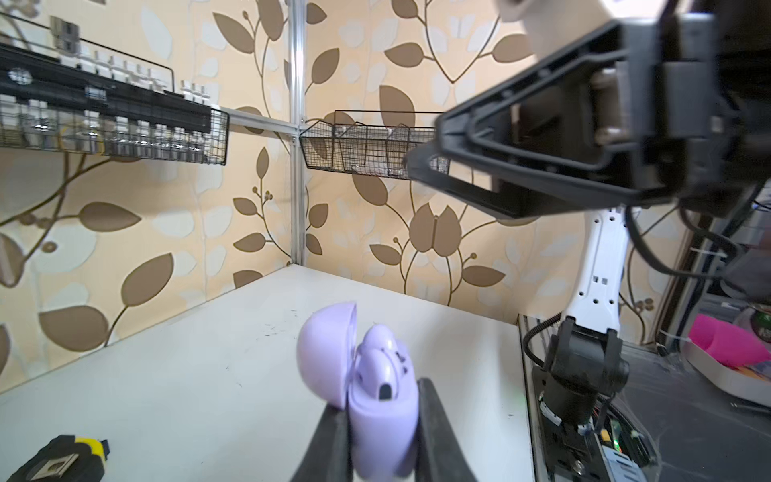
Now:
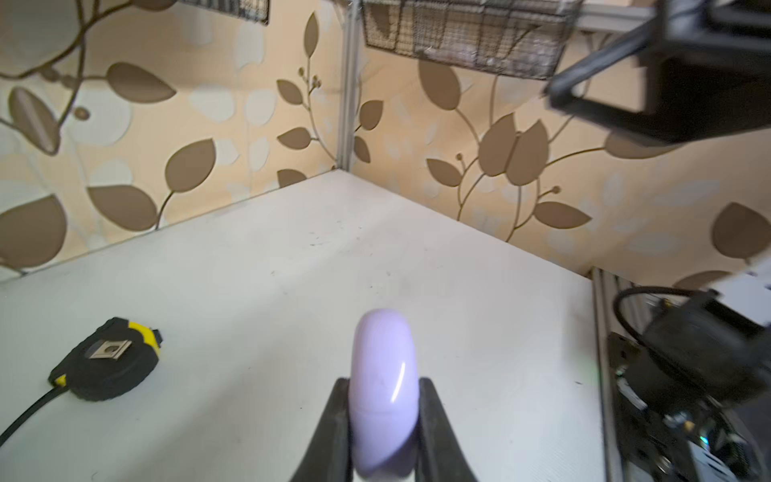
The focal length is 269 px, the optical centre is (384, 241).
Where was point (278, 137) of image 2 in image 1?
[234, 244]
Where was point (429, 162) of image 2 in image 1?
[372, 247]
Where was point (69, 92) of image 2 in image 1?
[41, 231]
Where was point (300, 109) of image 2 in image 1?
[255, 218]
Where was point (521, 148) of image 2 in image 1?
[439, 228]
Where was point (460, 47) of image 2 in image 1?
[376, 165]
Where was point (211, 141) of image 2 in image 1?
[170, 255]
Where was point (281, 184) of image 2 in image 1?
[236, 285]
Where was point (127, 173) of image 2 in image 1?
[83, 294]
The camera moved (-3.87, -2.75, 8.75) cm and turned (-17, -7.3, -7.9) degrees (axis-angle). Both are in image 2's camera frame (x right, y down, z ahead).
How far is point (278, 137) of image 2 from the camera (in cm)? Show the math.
In image 1: (234, 244)
Lens distortion: small
Without the rotation = (234, 244) rotated by (17, 7.3, 7.9) degrees = (276, 146)
Shift in y = 146 − 137 = 9 px, too small to triangulate
Depth by eye ≈ 65.3 cm
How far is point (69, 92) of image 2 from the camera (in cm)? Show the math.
In image 1: (41, 231)
Lens distortion: small, but non-square pixels can throw off triangulation
Depth by eye ≈ 35.7 cm
